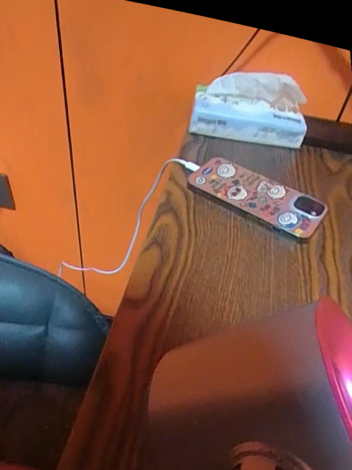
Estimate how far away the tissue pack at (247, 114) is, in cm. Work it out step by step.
Endpoints: (192, 109), (306, 125)
True span ≈ 14.4 cm
Span in pixels = √((306 − 192)² + (125 − 109)²) = 115 px
Focal length ≈ 370 px
Depth = focal length × true span / span in pixels = 370 × 14.4 / 115 = 46.3 cm
